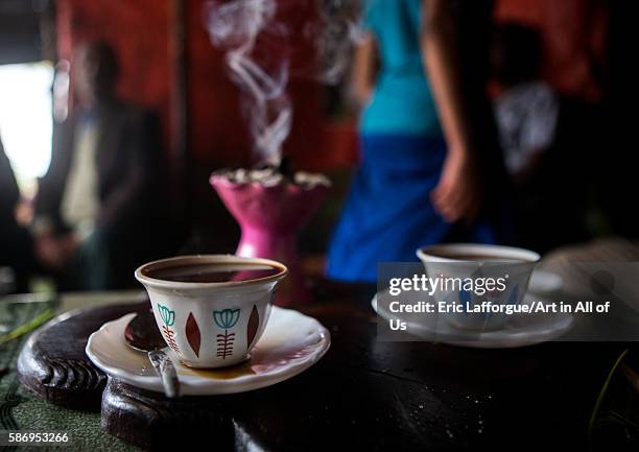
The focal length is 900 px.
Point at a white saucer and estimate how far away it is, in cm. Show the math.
Pixel: (256, 373)
Edges: (93, 362), (329, 346)
Apparent size = sqrt((329 - 93)^2 + (362 - 346)^2) = 237 px
True size: about 11.8 cm
Depth = focal length * true size / apparent size = 900 * 11.8 / 237 = 44.8 cm
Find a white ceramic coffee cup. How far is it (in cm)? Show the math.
Pixel: (211, 310)
Edges: (151, 307), (269, 312)
Apparent size = sqrt((269 - 151)^2 + (312 - 307)^2) = 118 px
True size: about 5.7 cm
Depth = focal length * true size / apparent size = 900 * 5.7 / 118 = 43.5 cm
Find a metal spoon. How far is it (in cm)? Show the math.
Pixel: (154, 350)
Edges: (135, 316), (179, 396)
Apparent size = sqrt((179 - 135)^2 + (396 - 316)^2) = 91 px
True size: about 4.7 cm
Depth = focal length * true size / apparent size = 900 * 4.7 / 91 = 46.5 cm
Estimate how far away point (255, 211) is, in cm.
60.4
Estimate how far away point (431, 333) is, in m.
0.507
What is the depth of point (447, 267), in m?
0.507
